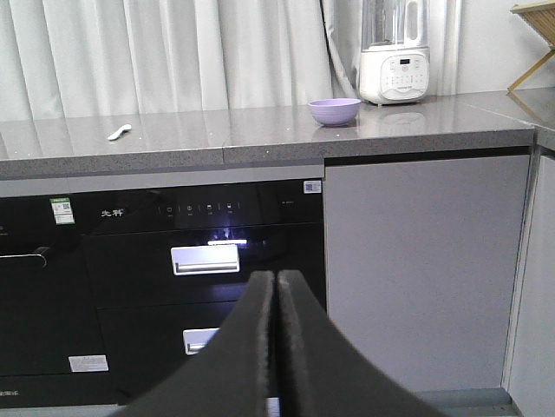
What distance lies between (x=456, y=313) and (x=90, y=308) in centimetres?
94.0

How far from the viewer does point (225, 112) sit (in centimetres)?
148.8

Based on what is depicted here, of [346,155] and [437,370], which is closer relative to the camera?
[346,155]

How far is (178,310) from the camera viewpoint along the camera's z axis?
3.705 ft

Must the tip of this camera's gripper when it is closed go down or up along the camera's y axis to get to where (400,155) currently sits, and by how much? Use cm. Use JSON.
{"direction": "up", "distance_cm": 12.0}

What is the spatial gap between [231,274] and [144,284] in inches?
8.81

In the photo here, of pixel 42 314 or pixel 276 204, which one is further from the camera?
pixel 42 314

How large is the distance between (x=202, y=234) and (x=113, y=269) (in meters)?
0.25

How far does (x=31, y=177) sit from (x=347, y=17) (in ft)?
3.63

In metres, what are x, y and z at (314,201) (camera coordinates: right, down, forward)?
(0.087, 0.017, 1.027)

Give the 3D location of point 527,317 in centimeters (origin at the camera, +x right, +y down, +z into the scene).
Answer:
(60.1, 29.5, 105.5)

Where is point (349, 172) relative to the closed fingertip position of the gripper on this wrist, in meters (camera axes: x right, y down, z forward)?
(0.164, -0.081, 0.875)

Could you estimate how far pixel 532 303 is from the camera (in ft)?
3.37

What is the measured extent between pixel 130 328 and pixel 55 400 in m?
0.34

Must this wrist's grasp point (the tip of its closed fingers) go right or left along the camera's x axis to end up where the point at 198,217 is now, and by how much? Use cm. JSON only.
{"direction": "left", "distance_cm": 19.0}

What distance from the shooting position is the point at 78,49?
5.035 feet

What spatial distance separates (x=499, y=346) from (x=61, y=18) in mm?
1695

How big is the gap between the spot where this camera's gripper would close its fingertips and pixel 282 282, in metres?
0.01

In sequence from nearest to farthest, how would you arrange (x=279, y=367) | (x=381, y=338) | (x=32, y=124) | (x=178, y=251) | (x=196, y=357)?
(x=196, y=357) → (x=279, y=367) → (x=178, y=251) → (x=381, y=338) → (x=32, y=124)

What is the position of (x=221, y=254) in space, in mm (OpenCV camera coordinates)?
(-139, 147, 1074)

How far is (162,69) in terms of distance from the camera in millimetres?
1555

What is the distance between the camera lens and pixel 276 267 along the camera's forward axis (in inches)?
42.74

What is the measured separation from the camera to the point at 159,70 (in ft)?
5.09

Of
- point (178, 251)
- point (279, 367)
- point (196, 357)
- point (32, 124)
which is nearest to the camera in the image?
point (196, 357)

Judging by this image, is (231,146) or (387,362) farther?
(387,362)

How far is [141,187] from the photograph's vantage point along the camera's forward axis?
1012mm

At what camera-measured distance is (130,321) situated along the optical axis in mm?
1141
